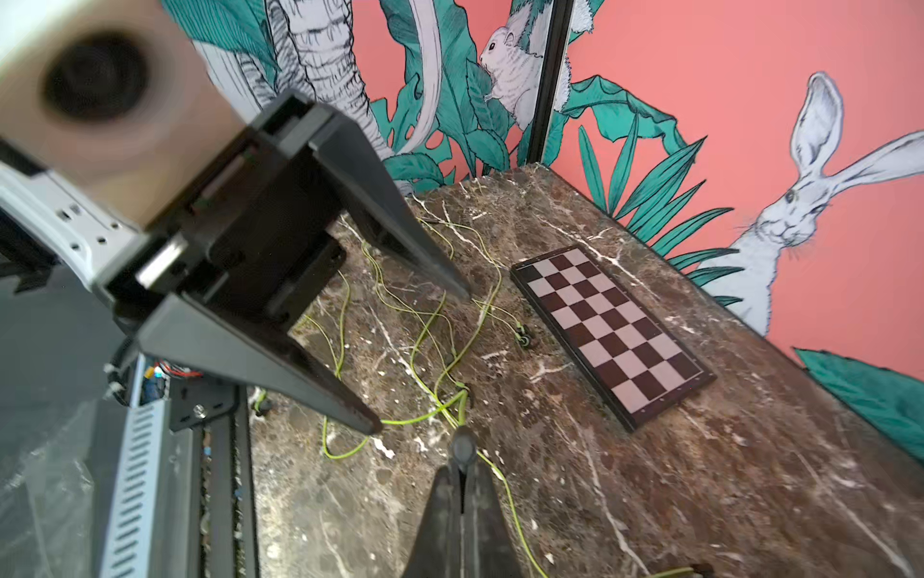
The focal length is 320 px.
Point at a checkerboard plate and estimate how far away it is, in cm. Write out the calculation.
Position in the image: (611, 329)
Edge pixels: (550, 252), (672, 405)
Size in pixels = sqrt((672 - 550)^2 + (405 - 252)^2) = 196 px
Real size ≈ 27.3 cm
Depth = focal length * real size / size in pixels = 320 * 27.3 / 196 = 44.6 cm
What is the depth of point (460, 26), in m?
0.61
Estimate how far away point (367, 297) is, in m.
0.52
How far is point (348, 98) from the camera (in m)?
0.60
